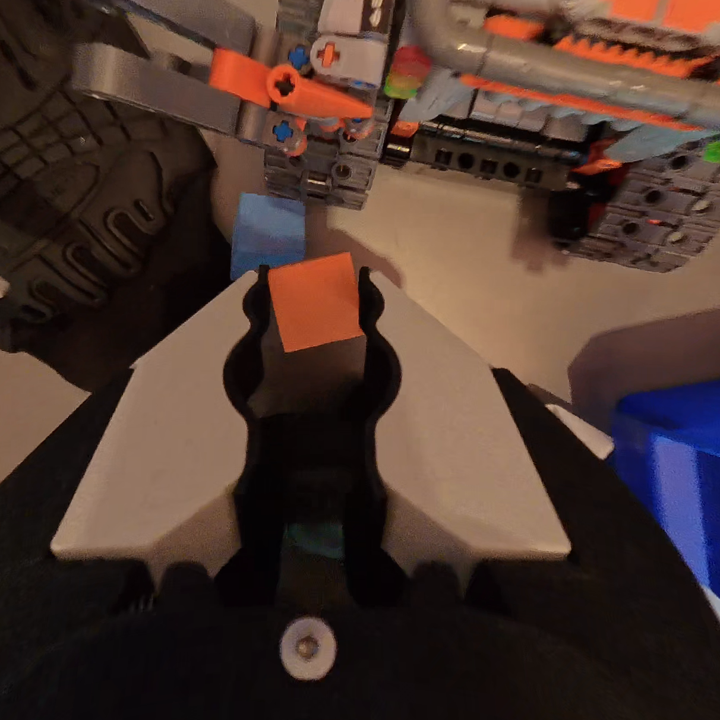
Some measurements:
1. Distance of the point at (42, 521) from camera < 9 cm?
yes
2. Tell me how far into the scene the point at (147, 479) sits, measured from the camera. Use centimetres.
7.0 cm
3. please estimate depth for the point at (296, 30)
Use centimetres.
12.1 cm
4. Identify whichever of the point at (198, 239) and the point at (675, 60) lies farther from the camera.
the point at (198, 239)
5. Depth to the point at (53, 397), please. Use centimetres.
21.1 cm
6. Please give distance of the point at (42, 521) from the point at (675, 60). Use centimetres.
13.7 cm
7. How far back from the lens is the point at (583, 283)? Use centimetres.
21.6 cm
